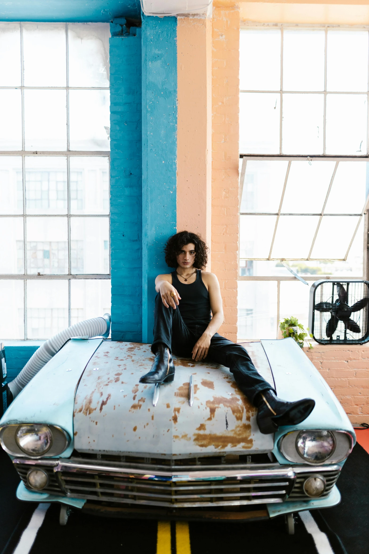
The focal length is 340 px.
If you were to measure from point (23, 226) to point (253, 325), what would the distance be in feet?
8.35

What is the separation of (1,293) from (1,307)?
0.45 ft

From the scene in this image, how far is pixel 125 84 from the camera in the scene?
2885 mm

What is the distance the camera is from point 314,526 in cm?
183

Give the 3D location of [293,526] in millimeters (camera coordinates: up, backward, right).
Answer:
(-1278, -1762, 562)

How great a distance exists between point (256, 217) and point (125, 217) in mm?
1332

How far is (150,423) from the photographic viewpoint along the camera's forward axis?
159 cm

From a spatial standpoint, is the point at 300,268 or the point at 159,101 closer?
the point at 159,101

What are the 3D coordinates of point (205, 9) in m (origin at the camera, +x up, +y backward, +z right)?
(1.94, -2.49, 0.15)

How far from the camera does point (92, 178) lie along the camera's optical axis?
3.38 meters

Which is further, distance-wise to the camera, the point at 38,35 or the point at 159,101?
the point at 38,35

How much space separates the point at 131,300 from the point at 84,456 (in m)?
1.52

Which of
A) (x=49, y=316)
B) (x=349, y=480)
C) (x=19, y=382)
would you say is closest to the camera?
(x=349, y=480)

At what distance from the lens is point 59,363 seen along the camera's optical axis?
2.09 metres

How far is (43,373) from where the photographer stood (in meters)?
1.99

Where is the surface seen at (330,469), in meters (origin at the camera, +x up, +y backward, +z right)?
(-0.90, -1.59, 0.68)

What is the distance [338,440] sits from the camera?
5.31ft

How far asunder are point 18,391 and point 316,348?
2614mm

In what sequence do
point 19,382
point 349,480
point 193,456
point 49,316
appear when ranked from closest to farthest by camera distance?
point 193,456 → point 349,480 → point 19,382 → point 49,316

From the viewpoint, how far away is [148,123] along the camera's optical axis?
2.62m

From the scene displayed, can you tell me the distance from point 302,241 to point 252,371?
207 centimetres

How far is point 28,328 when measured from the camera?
135 inches

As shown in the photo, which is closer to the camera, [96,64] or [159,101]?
[159,101]
